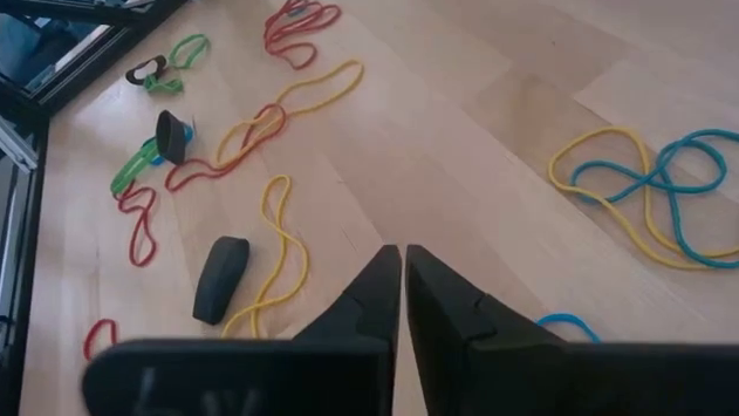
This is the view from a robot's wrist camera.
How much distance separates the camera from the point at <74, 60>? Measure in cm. 58.3
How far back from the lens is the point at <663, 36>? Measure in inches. 8.6
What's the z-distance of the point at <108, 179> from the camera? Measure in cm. 41.4
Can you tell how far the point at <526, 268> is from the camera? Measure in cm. 19.4
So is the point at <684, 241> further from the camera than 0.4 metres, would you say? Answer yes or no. No
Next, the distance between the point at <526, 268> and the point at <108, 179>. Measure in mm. 433
